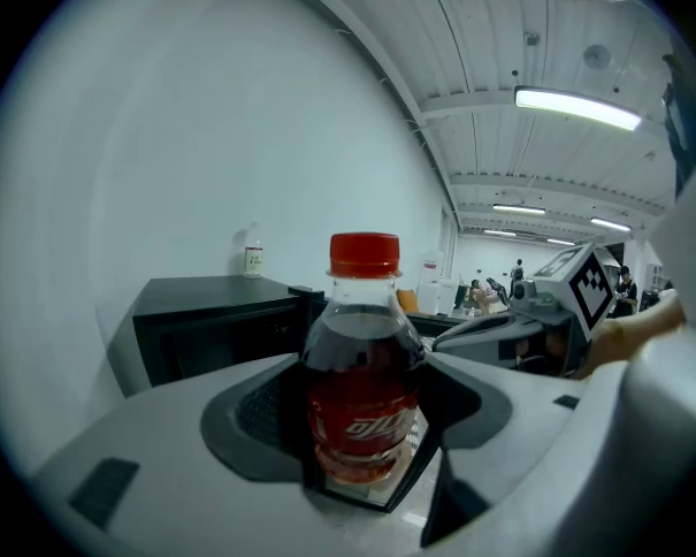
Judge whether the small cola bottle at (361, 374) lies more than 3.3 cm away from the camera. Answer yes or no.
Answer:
yes
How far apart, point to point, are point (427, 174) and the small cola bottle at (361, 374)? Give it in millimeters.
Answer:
about 2866 mm
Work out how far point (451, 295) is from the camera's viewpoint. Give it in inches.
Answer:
about 125.9 in
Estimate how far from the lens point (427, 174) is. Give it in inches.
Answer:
about 85.4 in
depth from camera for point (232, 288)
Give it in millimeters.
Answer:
about 413 mm
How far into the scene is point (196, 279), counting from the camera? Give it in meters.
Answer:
about 0.444 m
